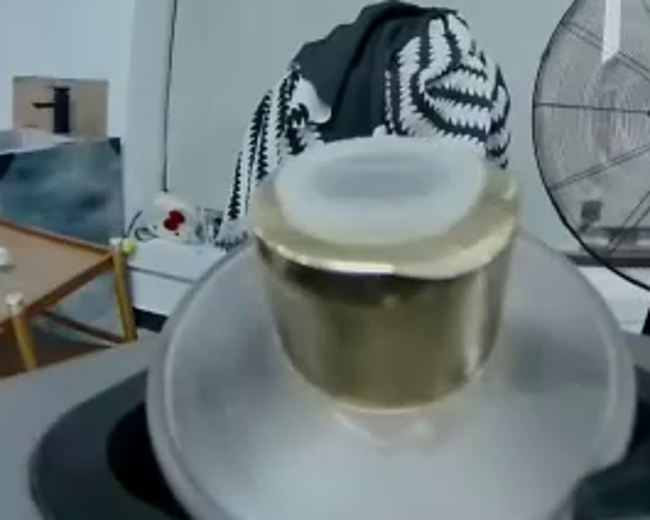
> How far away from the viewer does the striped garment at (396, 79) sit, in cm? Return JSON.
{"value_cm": 61.0}
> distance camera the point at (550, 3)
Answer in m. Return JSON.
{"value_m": 0.929}
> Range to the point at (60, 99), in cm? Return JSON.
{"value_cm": 111.6}
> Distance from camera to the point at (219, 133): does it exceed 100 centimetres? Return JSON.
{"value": true}
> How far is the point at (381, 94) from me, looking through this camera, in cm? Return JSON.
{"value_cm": 62.5}
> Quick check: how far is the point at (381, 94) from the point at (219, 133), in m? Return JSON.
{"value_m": 0.901}
